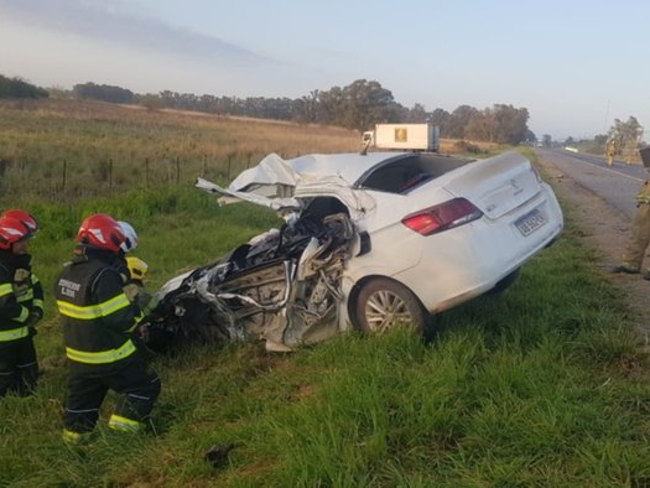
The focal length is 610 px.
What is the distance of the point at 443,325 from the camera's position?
4387 millimetres

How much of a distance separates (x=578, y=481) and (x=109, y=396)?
3.20 meters

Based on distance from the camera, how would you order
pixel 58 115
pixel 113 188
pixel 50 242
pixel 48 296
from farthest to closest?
pixel 58 115 → pixel 113 188 → pixel 50 242 → pixel 48 296

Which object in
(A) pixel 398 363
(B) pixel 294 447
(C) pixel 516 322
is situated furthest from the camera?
(C) pixel 516 322

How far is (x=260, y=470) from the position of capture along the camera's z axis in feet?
9.55

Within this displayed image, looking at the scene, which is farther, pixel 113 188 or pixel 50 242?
pixel 113 188

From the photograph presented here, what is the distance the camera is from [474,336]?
4.07m

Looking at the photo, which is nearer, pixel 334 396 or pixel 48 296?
pixel 334 396

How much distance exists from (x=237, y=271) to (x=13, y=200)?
891 centimetres

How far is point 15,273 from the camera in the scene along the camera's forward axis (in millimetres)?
4474

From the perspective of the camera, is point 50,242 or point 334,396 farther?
point 50,242

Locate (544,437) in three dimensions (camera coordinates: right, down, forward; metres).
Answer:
(1.01, 0.89, 2.79)

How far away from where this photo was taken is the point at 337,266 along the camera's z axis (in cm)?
427

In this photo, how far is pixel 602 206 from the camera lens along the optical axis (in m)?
13.5

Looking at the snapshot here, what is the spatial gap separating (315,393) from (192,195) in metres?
9.58

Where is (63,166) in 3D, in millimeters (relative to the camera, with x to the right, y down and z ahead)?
(-6391, -1896, 15289)

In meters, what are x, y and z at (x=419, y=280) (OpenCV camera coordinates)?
(0.60, 0.23, 3.91)

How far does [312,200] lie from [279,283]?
72 centimetres

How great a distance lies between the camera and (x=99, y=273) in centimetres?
362

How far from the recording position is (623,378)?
11.6ft

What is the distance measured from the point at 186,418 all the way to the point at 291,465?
48.0 inches

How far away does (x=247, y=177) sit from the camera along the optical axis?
15.7 ft

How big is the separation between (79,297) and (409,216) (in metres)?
2.08
